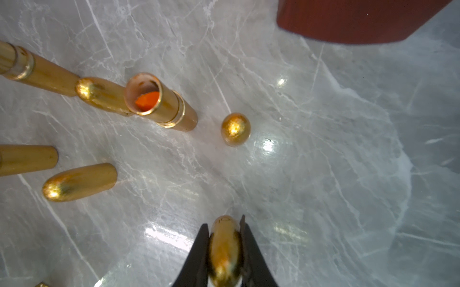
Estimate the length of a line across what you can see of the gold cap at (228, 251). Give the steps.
Actual size ~ 1.5 cm
Endpoints: (209, 251), (241, 251)
Size in pixels = 241 - 209 = 32 px
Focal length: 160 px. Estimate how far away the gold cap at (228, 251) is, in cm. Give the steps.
Distance = focal length * actual size / size in pixels = 160 * 1.5 / 32 = 7.5 cm
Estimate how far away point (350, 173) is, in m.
0.115
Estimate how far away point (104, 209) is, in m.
0.125
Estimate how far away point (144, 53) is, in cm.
12.8
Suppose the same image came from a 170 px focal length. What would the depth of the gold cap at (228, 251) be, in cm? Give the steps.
Distance = focal length * actual size / size in pixels = 170 * 1.5 / 32 = 8.0 cm
